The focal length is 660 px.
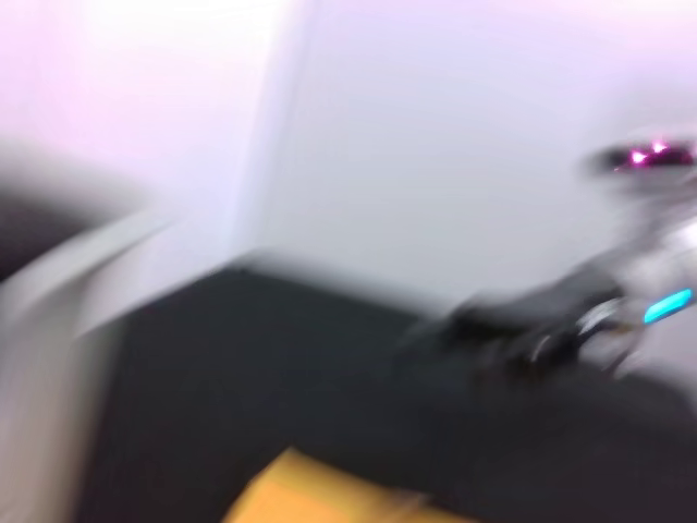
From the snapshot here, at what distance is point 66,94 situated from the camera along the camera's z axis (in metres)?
0.477

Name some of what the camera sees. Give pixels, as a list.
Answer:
- towel (317, 496)

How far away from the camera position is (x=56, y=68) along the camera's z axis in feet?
1.545

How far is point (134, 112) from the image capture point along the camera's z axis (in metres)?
0.487

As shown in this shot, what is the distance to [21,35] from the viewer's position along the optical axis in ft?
1.510

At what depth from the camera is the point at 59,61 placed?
0.470 meters
